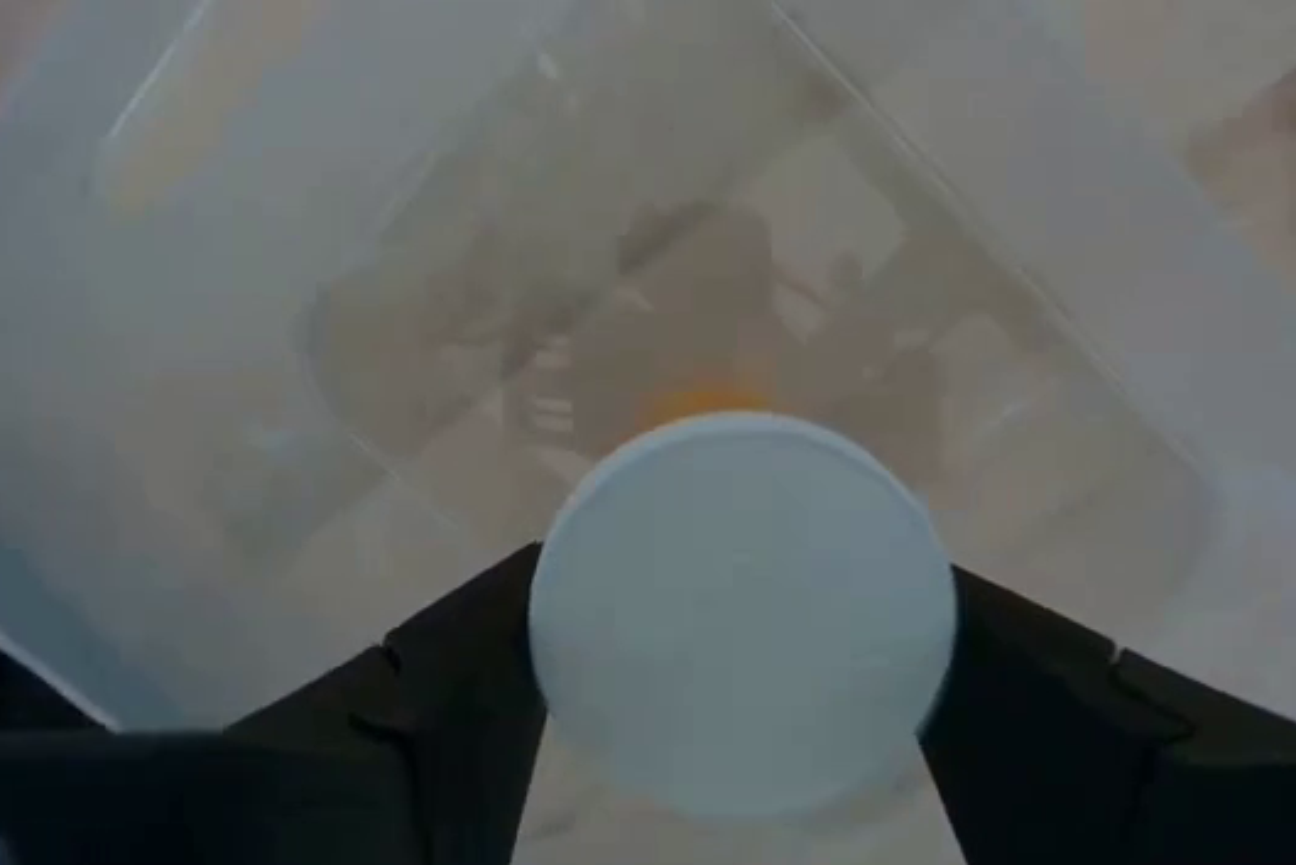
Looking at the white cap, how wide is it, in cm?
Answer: Close to 4.4 cm.
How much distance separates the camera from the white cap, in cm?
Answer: Close to 8.1 cm.
